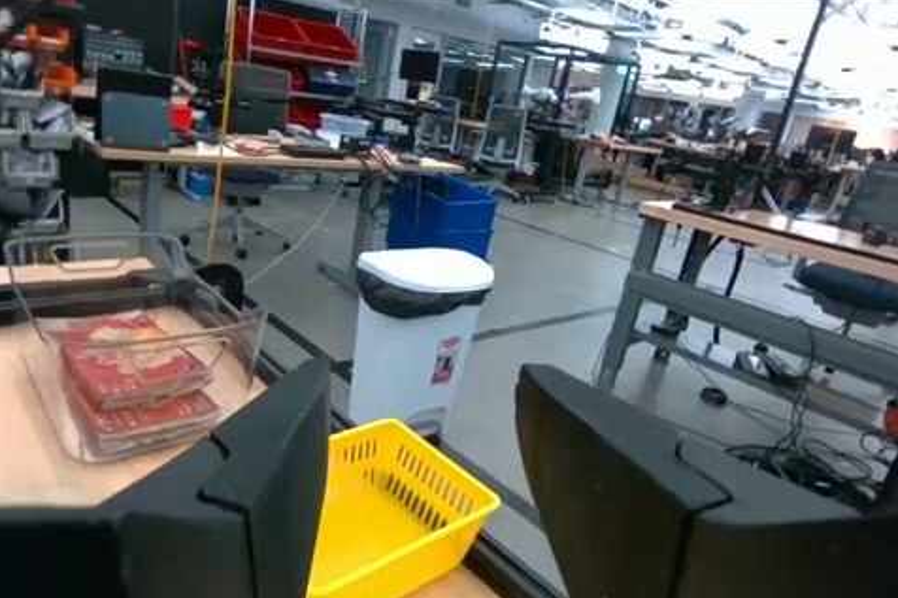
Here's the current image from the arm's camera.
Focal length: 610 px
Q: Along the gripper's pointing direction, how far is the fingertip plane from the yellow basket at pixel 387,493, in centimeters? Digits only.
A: 28.3
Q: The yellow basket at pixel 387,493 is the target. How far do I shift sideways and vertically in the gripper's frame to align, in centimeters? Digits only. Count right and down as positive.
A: 0.9, 26.2
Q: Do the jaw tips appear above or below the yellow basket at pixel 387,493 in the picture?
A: above
